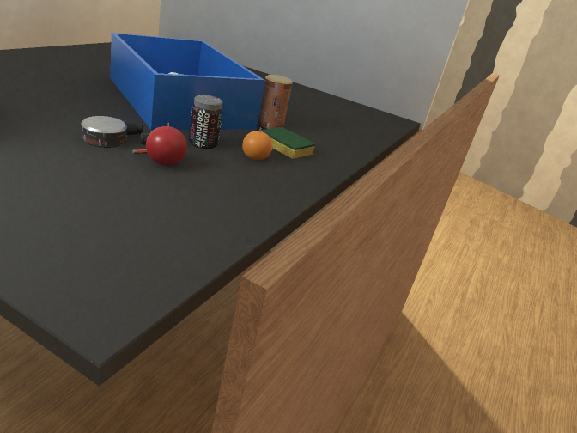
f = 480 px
From the camera, how far is point (181, 125)?
I'd say 1.057 meters.
Of the can at (274, 101) and point (174, 154), is the latter farther from the camera?
no
Which object, point (128, 332) or the jar at (205, 121), has more distance to the camera?
The jar at (205, 121), by depth.
Q: distance between the can at (274, 101) and point (181, 125)?
It's about 0.230 meters.
